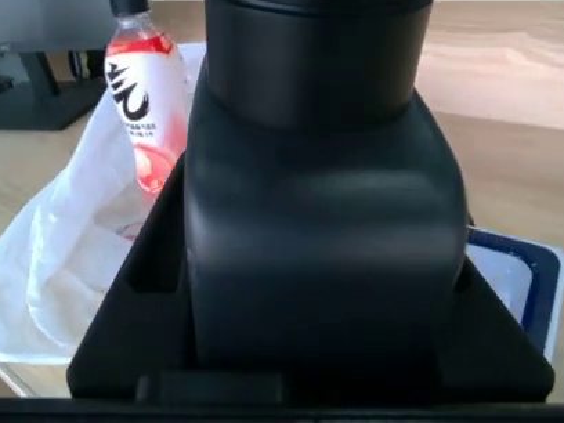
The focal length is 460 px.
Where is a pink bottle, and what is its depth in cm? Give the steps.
Pixel: (144, 58)
Edges: (115, 100), (184, 79)
Span in the image = sqrt((184 - 115)^2 + (100 - 79)^2) = 72 px
Actual span ≈ 6.0 cm
Distance = focal length * actual span / span in the image = 460 * 6.0 / 72 = 38.3 cm
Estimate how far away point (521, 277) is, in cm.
24.7
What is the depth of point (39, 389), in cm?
30.4
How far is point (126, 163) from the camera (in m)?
0.467
